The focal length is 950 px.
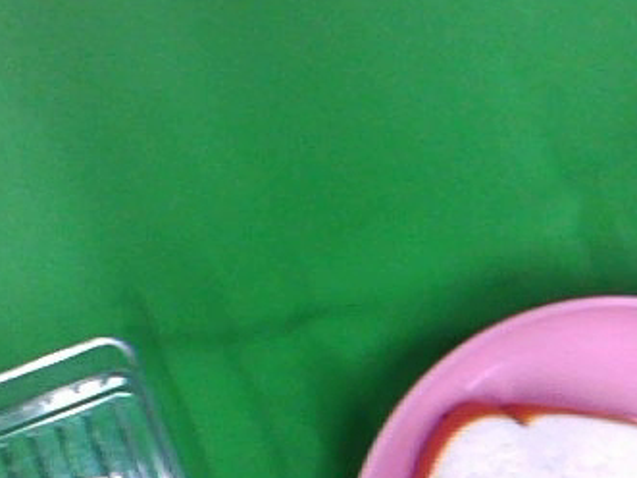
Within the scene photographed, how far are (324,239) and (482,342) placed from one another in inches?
2.95

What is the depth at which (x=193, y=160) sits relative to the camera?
0.37m

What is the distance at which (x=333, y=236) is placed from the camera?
376mm

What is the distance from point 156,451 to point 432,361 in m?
0.11

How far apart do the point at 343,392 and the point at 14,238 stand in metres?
0.14

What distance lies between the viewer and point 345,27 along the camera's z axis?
15.18 inches

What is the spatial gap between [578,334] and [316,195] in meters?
0.11

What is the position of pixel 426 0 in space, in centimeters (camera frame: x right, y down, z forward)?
(4.3, -9.6, 39.0)

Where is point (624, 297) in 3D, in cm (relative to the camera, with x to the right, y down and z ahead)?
(12.2, 2.4, 38.4)

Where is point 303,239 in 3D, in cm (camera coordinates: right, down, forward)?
(-0.6, 0.0, 37.4)

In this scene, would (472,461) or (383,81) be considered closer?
(472,461)

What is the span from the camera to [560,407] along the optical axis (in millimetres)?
362

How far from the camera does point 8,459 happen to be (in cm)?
35.4

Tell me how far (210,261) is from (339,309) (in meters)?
0.05

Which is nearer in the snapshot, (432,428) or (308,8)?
(432,428)

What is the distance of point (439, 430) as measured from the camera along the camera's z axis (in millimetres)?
356

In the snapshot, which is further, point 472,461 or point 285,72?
point 285,72

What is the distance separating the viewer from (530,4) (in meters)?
0.39

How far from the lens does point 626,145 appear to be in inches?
15.39

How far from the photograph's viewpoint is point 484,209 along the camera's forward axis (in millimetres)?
382

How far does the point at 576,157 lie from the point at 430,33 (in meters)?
0.08
